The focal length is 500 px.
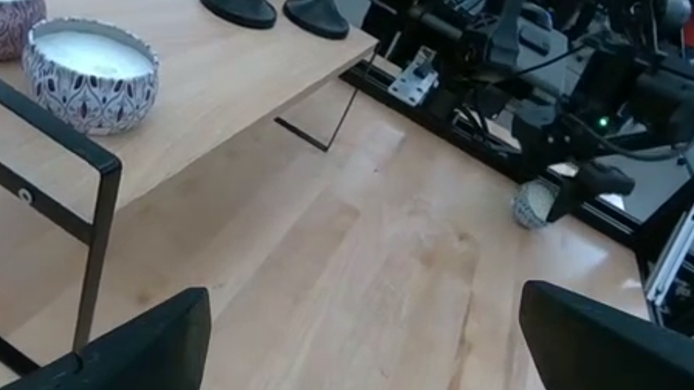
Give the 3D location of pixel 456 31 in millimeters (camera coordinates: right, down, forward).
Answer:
(210, -317, 1001)

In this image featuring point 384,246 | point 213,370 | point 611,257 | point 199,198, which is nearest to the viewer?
point 213,370

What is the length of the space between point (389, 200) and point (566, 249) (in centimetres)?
26.4

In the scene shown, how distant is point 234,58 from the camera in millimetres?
369

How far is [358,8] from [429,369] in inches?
33.30

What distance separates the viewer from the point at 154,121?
0.27 meters

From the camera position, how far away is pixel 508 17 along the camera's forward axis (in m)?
0.69

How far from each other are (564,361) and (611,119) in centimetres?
56.3

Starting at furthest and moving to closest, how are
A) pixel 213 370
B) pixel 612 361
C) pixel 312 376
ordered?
pixel 312 376 → pixel 213 370 → pixel 612 361

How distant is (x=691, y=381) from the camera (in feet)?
0.21

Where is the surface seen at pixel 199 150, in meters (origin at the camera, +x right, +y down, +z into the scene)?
(-0.081, -0.024, 0.270)

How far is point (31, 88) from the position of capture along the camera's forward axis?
220mm

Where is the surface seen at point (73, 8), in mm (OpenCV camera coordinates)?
(-182, -124, 326)

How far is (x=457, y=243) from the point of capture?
0.57 meters

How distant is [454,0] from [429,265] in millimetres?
675

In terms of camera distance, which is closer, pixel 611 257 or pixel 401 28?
pixel 611 257

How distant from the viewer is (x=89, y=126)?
0.23 m

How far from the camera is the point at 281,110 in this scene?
357 mm

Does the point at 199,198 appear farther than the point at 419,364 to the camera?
Yes

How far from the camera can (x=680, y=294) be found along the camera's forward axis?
764mm

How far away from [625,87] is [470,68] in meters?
0.21

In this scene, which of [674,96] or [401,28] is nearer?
[674,96]

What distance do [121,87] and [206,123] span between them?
0.229 ft
